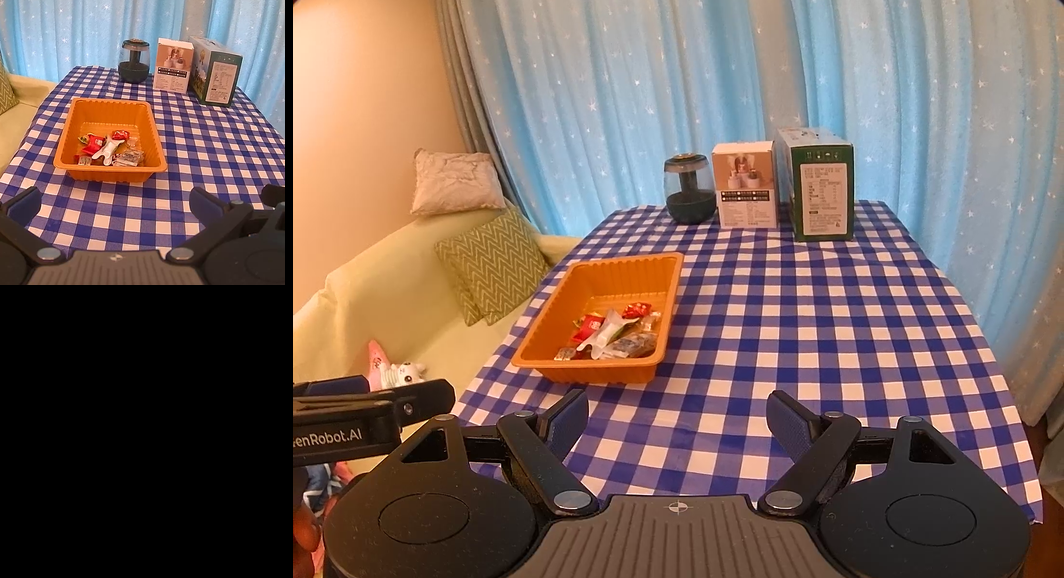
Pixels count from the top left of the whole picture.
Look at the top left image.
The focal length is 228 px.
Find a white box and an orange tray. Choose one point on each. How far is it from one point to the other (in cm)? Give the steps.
White box: at (173, 66), depth ≈ 80.0 cm
Orange tray: at (73, 130), depth ≈ 54.0 cm
Gap across the image ≈ 39.9 cm
Depth gap = 80.0 − 54.0 = 26.0 cm
Distance = √(gap across the image² + depth gap²) = √(39.9² + 26.0²) = 47.6 cm
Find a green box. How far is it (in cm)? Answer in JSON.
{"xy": [216, 75], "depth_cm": 71.4}
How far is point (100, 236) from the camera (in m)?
0.365
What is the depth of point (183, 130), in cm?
64.0
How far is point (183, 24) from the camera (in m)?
0.906
